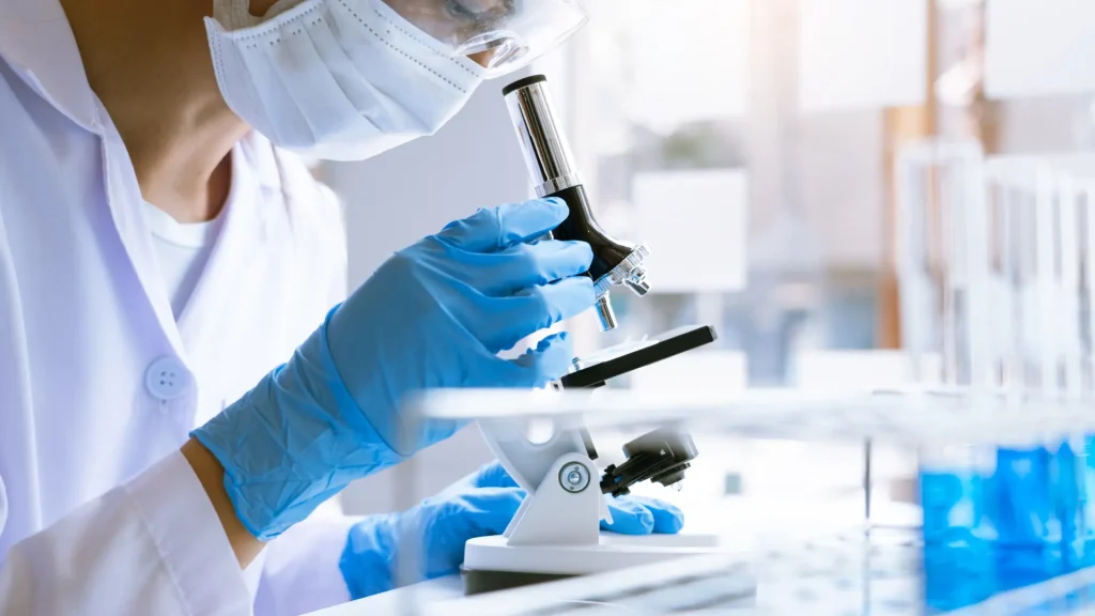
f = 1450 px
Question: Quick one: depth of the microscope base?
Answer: approximately 618 millimeters

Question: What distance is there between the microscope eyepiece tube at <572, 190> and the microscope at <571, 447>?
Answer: approximately 134 millimeters

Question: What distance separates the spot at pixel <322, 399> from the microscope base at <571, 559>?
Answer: approximately 139 millimeters

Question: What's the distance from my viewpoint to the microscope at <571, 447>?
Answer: approximately 641 millimeters

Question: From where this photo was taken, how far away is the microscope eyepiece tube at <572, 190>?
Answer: approximately 704 millimeters

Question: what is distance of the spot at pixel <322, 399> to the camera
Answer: approximately 665 millimeters

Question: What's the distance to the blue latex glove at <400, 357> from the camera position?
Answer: approximately 658 millimeters

